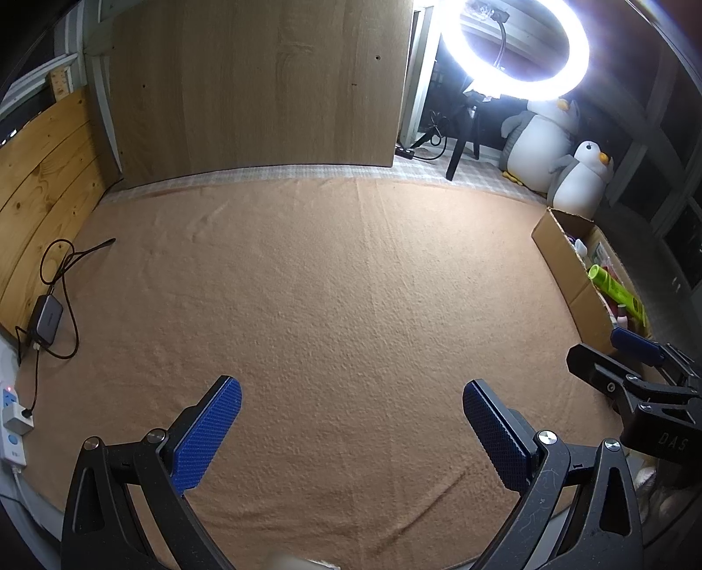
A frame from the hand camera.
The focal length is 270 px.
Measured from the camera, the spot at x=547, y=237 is 35.0 centimeters away.
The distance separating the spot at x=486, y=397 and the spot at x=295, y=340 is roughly 19.5 centimeters.
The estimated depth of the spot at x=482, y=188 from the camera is 46.3 centimeters.
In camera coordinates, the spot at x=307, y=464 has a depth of 19.1 centimeters.
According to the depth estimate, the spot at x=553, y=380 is 24.8 centimeters from the camera.
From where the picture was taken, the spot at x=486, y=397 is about 8.9 centimeters away.
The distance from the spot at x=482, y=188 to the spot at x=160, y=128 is 63.0 centimeters.
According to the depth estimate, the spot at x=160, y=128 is 32.1 centimeters from the camera.
